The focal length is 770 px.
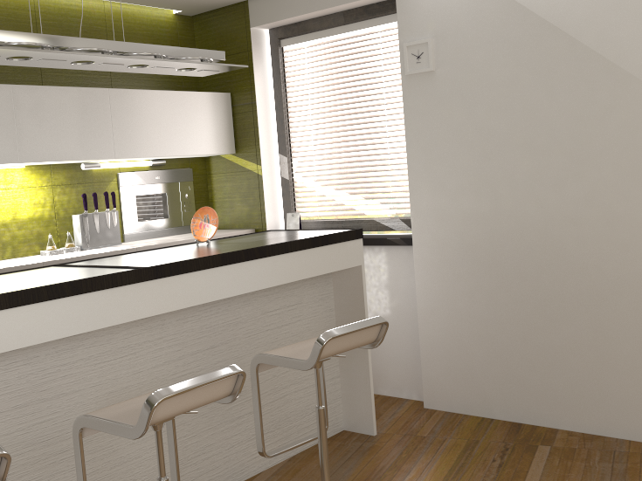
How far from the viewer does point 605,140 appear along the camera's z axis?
3.84m

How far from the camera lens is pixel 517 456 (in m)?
3.84

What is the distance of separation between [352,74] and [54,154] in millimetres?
1967

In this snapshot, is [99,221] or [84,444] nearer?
[84,444]

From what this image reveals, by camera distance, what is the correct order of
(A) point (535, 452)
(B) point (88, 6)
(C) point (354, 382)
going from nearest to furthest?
1. (A) point (535, 452)
2. (C) point (354, 382)
3. (B) point (88, 6)

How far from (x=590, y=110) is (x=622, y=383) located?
1366 millimetres

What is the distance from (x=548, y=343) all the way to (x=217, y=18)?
3172 mm

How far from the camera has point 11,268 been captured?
401 centimetres

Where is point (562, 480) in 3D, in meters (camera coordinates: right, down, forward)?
(1.07, 1.07, 3.52)

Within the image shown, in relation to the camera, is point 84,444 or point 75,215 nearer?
point 84,444

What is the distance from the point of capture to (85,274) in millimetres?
2968

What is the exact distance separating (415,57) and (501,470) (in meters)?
2.26

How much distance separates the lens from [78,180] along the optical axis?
486 cm

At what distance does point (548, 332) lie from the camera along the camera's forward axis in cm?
414

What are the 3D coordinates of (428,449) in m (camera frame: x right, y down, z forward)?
(0.55, 1.06, 4.00)

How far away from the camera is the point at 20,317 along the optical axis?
2591 millimetres

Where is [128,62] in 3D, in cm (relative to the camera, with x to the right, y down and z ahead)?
(-82, -76, 327)

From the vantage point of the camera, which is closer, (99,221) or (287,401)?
(287,401)

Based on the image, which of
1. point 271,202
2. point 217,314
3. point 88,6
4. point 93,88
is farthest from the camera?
point 271,202

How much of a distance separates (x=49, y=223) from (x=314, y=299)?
1.77 meters

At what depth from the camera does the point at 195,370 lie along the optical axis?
349 cm

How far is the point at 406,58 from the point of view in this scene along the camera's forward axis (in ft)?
14.6

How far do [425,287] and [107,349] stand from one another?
208 centimetres
